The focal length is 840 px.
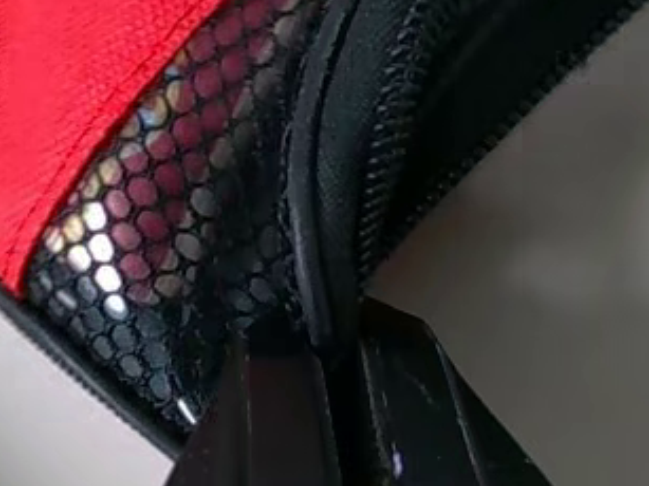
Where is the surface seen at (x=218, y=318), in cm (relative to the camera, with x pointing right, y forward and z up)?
(-1.2, 9.7, -0.9)

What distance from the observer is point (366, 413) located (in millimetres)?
76

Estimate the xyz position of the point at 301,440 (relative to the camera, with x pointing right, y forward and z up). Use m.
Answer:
(-0.002, 0.070, -0.017)

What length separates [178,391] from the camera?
0.331 feet

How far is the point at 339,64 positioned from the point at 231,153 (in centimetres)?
1.8

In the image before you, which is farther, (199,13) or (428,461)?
(199,13)

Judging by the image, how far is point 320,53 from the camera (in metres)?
0.09

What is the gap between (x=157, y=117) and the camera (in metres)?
0.10

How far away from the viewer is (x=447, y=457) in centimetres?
7.1

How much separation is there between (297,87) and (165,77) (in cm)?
2.0

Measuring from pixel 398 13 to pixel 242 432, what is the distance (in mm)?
46

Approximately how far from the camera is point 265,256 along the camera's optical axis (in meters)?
0.10

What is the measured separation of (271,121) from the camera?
97 millimetres

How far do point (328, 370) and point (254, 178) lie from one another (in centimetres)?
2.6

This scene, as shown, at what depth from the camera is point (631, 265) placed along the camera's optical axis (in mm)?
99

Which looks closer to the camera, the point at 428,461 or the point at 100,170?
the point at 428,461

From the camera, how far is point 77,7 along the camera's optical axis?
116 millimetres

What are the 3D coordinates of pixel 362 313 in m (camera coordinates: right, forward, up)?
(0.004, 0.089, -0.008)

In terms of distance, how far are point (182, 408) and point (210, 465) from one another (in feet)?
0.11

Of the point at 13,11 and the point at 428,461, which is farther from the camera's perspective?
the point at 13,11

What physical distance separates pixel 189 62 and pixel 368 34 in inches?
1.06
